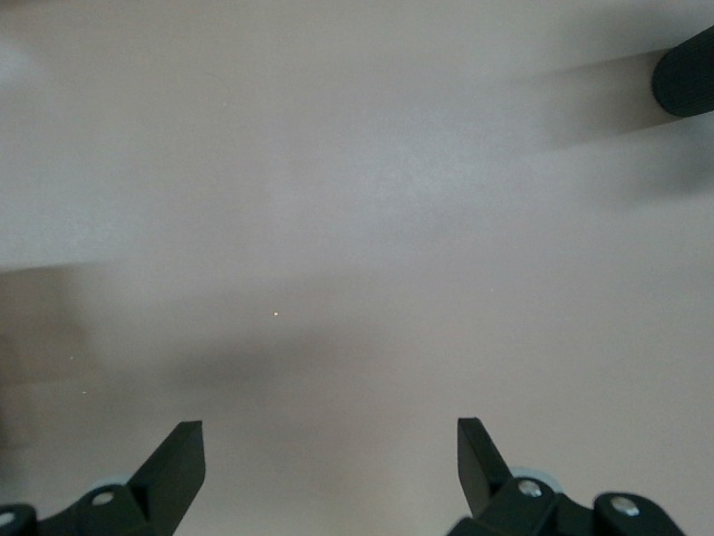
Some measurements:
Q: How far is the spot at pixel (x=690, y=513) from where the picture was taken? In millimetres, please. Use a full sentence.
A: The distance between the lens and the spot at pixel (x=690, y=513) is 649 mm.
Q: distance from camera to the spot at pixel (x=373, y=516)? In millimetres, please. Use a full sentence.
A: Looking through the camera, the spot at pixel (x=373, y=516) is about 657 mm away.
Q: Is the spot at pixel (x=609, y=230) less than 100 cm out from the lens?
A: yep
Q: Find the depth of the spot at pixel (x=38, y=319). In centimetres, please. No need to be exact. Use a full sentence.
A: The z-distance from the camera to the spot at pixel (x=38, y=319) is 63 cm.
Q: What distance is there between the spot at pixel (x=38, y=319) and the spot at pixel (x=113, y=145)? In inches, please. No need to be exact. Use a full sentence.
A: distance from the spot at pixel (x=38, y=319) to the spot at pixel (x=113, y=145) is roughly 11 in
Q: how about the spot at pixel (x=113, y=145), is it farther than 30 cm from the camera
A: yep
